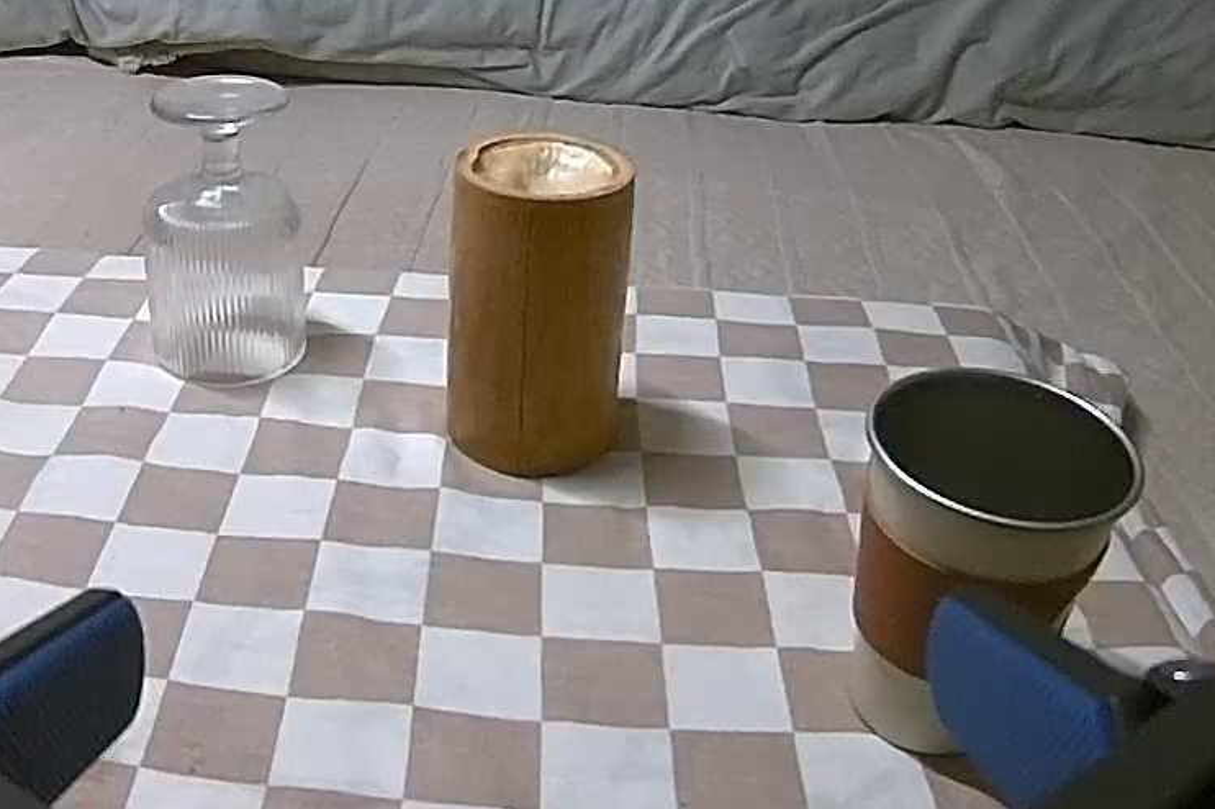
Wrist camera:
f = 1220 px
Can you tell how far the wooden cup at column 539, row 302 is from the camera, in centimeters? About 44.6 centimeters
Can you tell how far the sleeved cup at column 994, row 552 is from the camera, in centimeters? About 30.3 centimeters
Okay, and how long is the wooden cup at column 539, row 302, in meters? About 0.134 meters
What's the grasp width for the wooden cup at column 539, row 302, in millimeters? About 65 millimeters
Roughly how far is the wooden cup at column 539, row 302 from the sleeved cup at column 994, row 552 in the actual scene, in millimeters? About 199 millimeters
